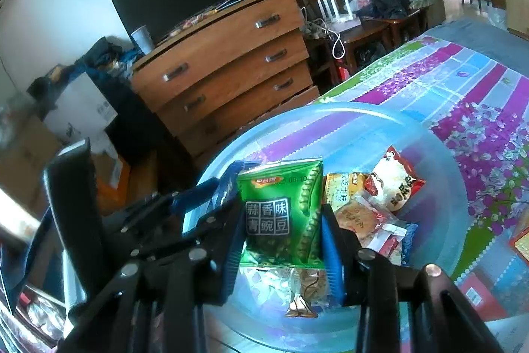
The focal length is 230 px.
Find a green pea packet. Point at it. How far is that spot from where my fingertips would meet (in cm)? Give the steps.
Where the fingertips would meet: pixel (279, 219), depth ≈ 12.9 cm
Green pea packet: pixel (282, 214), depth ≈ 11.4 cm
Forward = object depth − fingertip depth = 11.4 − 12.9 = -1.5 cm
Right of the fingertips ≈ 0.1 cm
Down from the fingertips ≈ -0.7 cm
Total distance = √(forward² + right² + down²) = √((-1.5)² + 0.1² + (-0.7)²) = 1.7 cm
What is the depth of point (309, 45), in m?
1.205
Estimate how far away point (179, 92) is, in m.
0.875
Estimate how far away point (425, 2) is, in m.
1.267
